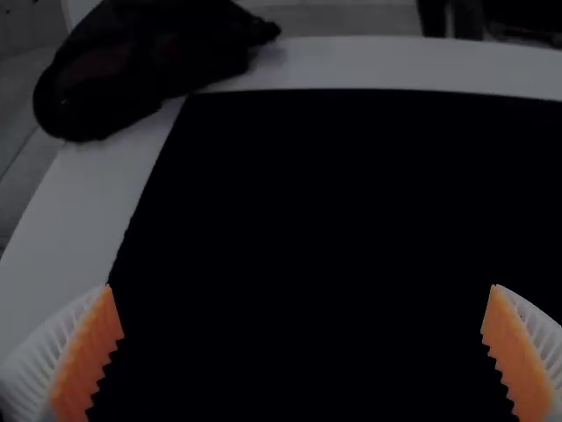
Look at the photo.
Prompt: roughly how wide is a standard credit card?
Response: a standard credit card is about 8.6 cm wide.

Prompt: Depth of the surface at (140, 164) from the viewer?
Response: approx. 65.6 cm

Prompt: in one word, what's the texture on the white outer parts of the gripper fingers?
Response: ribbed

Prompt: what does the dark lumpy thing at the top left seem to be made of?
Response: some kind of soft fabric

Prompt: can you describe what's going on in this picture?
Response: it's a dim view over a pale tabletop with a big plain black area covering most of it. a dark, crumpled bag-like thing sits near the top left, and two gripper fingers poke in from the bottom corners. the background is dark and hard to make out.

Prompt: If you measured straight from the surface at (221, 85) to the dark bag seen at (149, 61) with a ruler, what would you get?
Response: approx. 16.0 cm

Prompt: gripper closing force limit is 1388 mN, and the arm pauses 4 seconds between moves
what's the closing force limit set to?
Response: 1388 mN

Prompt: please estimate depth for the dark bag seen at (149, 61)
Response: approx. 67.5 cm

